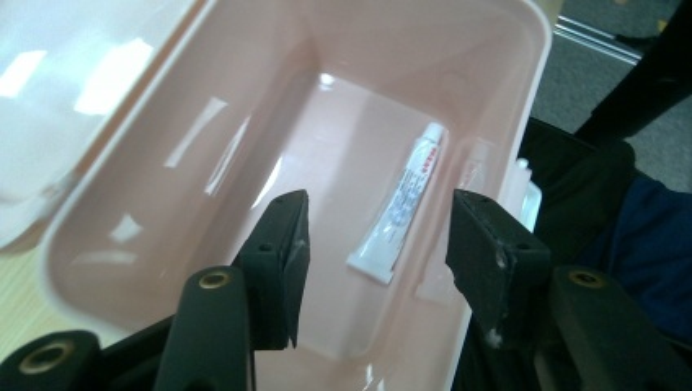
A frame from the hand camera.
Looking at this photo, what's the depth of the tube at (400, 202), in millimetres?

That's 262mm.

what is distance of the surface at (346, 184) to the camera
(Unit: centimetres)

The depth is 27.8cm.

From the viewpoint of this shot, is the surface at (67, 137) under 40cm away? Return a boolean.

true

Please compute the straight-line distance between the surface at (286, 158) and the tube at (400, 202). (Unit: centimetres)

The distance is about 9.5cm.

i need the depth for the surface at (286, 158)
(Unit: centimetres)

Roughly 27.8cm.

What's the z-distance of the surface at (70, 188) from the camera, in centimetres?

13.4cm.

